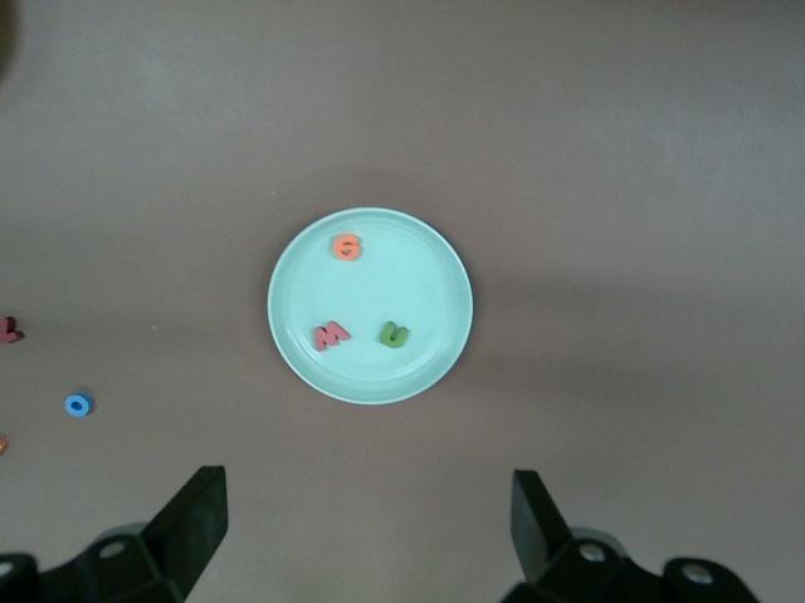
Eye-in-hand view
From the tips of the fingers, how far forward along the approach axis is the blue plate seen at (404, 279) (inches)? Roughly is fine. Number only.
13

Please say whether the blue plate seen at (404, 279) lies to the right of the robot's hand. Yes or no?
yes

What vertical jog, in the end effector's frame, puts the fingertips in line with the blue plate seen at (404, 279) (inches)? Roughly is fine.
2 up

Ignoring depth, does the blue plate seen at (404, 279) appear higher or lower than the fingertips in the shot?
higher

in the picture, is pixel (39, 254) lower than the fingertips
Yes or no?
no

